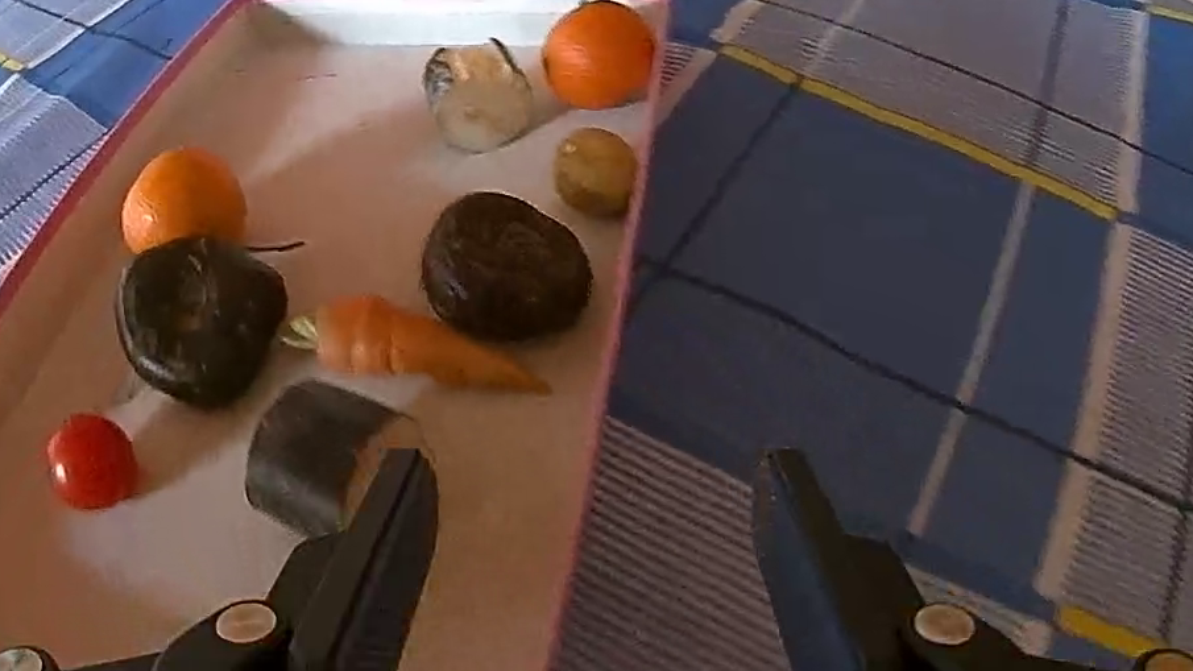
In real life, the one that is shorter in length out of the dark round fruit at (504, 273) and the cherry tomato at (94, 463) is the cherry tomato.
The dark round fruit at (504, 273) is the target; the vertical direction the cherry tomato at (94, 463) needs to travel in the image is up.
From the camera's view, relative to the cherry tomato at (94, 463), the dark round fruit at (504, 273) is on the right.
